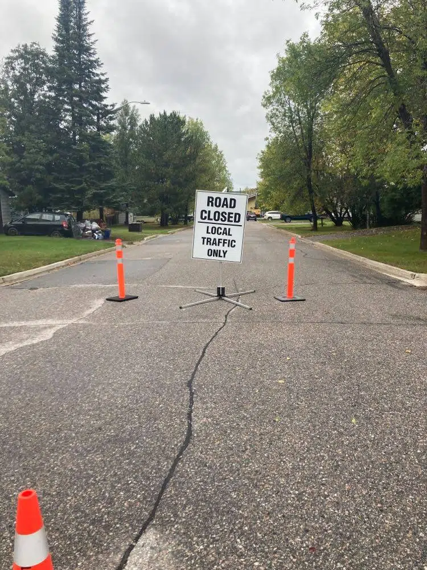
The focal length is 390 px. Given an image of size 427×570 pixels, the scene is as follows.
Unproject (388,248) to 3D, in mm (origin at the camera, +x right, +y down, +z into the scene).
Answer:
(7391, -1550, 16531)

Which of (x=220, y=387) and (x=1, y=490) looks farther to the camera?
(x=220, y=387)

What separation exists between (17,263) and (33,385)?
32.9 ft

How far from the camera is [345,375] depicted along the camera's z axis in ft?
13.4

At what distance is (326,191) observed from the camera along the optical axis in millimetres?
29531

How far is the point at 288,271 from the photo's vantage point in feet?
25.2

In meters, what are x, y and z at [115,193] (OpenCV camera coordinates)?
(-6.77, -6.34, 27.16)

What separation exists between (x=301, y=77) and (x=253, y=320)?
12935 millimetres

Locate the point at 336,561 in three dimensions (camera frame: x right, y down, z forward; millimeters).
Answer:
(603, 1352, 1915)

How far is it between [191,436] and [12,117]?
32.3 meters

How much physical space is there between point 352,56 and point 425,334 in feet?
46.6

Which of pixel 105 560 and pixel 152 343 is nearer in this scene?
pixel 105 560

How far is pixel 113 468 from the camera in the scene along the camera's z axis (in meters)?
2.64

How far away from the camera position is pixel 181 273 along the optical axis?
11453 millimetres

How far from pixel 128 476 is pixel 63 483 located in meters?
0.41

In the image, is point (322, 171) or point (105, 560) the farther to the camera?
point (322, 171)

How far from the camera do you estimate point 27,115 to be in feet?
91.5

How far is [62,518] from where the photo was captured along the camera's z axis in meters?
2.22

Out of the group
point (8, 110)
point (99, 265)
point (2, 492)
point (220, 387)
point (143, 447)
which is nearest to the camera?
point (2, 492)

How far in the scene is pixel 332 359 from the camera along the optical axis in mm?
4547

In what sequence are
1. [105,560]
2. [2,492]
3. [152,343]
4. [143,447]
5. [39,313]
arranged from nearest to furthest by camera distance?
[105,560], [2,492], [143,447], [152,343], [39,313]

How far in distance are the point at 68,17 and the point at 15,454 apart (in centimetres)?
3227

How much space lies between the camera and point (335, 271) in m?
11.8
